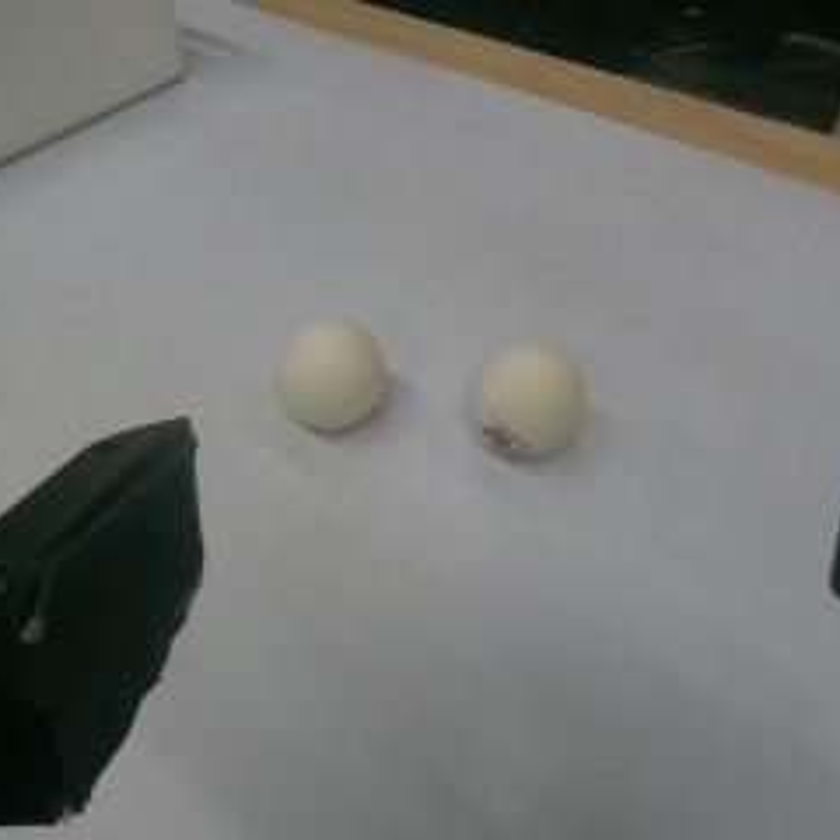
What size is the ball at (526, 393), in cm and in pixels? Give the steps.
Real size ≈ 3.7 cm
Endpoints: (526, 344), (526, 456)
Apparent size = 456 - 344 = 112 px
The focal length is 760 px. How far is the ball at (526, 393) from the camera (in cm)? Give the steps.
Distance from the camera = focal length · real size / apparent size = 760 · 3.7 / 112 = 25.1 cm
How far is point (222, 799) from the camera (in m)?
0.197
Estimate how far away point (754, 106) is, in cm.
177.2
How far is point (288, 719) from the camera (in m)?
0.211
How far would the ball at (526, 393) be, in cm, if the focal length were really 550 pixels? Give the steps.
Distance from the camera = focal length · real size / apparent size = 550 · 3.7 / 112 = 18.2 cm
